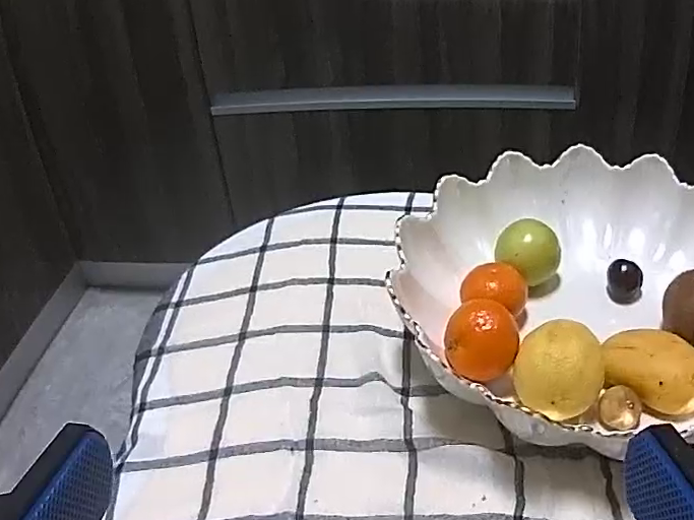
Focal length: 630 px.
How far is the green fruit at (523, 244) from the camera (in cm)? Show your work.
True span ~ 5.1 cm
Endpoints: (505, 228), (557, 274)
Span in the image = sqrt((557 - 505)**2 + (274 - 228)**2) = 69 px
Depth = focal length * true span / span in the image = 630 * 5.1 / 69 = 46.6 cm
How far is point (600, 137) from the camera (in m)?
0.949
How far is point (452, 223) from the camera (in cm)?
46.7
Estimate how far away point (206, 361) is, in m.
0.433
